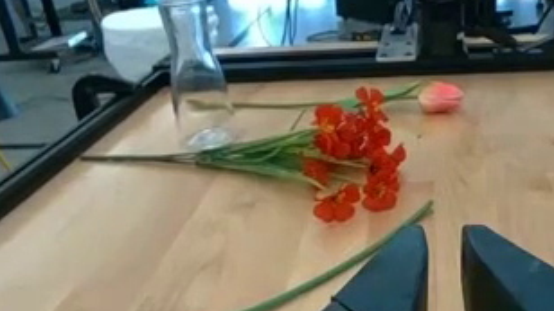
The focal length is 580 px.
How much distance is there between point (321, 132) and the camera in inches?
17.92

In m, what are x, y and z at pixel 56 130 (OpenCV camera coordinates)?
(-1.175, -0.137, 3.470)

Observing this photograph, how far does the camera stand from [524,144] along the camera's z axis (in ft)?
1.658

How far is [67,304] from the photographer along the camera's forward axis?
0.399 metres

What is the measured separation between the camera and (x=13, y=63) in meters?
4.872

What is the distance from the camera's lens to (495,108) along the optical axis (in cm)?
59.1

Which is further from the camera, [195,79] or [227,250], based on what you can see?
[195,79]

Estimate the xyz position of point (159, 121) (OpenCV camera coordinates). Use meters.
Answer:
(-0.126, -0.038, 0.683)

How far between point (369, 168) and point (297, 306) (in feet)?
0.492

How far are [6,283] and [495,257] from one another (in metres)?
0.413

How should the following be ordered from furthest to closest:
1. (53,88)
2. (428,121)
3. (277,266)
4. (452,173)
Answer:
1. (53,88)
2. (428,121)
3. (452,173)
4. (277,266)

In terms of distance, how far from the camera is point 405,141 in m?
0.550

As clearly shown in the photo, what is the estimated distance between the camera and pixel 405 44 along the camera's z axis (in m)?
0.780

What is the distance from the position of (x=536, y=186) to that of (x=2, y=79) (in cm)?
459.3

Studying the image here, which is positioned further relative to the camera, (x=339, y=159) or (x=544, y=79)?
(x=544, y=79)

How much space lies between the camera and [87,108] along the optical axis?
0.758m

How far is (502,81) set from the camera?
0.663 metres

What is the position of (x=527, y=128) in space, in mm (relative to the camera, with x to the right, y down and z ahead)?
(245, -27, 537)

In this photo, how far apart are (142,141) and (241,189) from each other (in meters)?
0.173

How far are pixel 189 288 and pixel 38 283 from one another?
0.108 meters

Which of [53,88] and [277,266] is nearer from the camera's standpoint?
[277,266]

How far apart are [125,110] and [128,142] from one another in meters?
0.088

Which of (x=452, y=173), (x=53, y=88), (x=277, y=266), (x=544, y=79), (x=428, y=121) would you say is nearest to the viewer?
(x=277, y=266)
